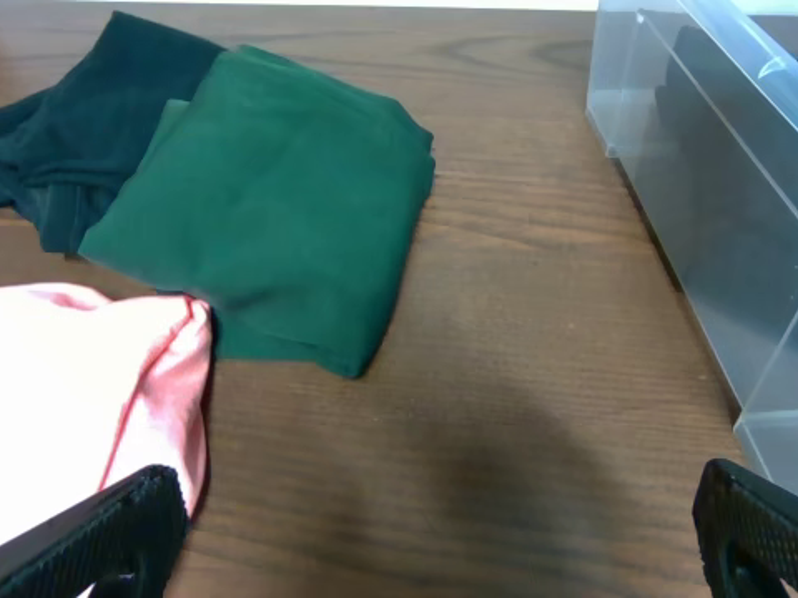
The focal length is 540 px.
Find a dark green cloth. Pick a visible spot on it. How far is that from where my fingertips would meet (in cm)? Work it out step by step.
Where the fingertips would meet: pixel (421, 491), depth ≈ 9.5 cm
Dark green cloth: pixel (261, 218), depth ≈ 23.8 cm
Ahead = object depth - fingertip depth = 23.8 - 9.5 = 14.3 cm
Right of the fingertips ≈ -7.2 cm
Down from the fingertips ≈ -7.0 cm
Straight-line distance = √(ahead² + right² + down²) = √(14.3² + (-7.2)² + (-7.0)²) = 17.5 cm
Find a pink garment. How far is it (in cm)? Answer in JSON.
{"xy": [47, 374], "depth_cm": 20.1}
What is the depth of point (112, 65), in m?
0.371
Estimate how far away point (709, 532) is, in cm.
9.1
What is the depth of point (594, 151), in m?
0.374
